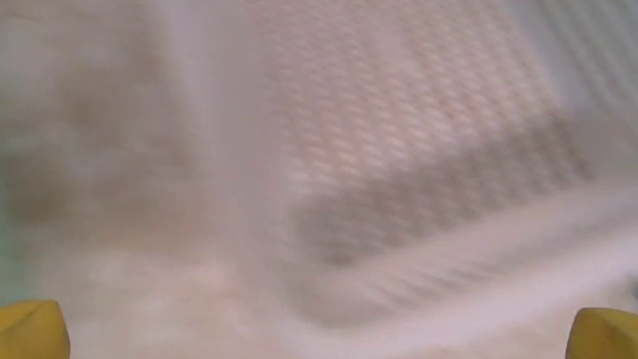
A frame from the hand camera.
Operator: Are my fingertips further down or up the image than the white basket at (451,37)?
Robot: down
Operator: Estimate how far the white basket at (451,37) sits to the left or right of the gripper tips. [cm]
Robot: right by 9.0
